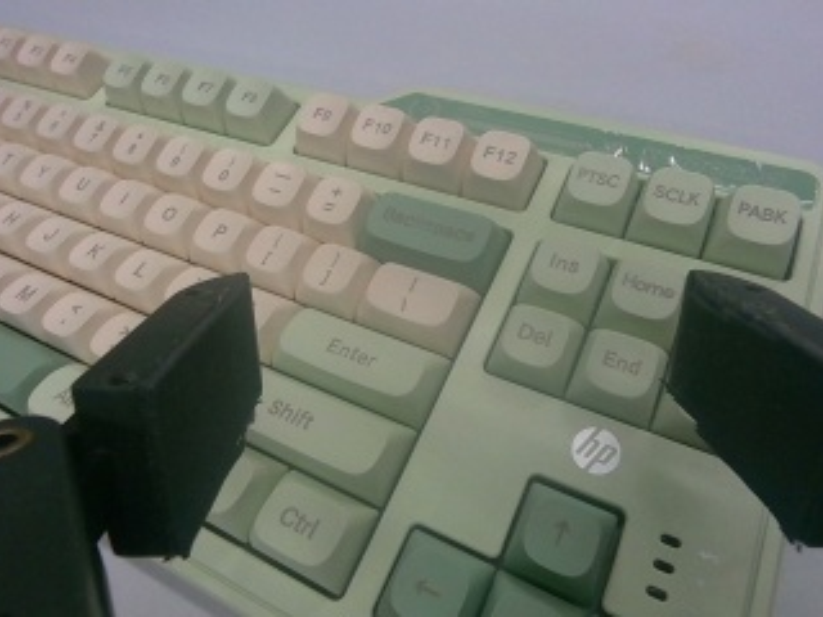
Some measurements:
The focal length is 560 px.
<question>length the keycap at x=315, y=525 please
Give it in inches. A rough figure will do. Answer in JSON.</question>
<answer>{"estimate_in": 1}</answer>
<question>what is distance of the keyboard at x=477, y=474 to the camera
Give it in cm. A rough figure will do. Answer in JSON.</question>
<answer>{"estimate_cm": 12}</answer>
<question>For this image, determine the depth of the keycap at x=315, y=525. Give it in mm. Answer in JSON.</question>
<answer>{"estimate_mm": 111}</answer>
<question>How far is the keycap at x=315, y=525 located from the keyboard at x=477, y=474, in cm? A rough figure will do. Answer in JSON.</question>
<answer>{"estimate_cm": 3}</answer>
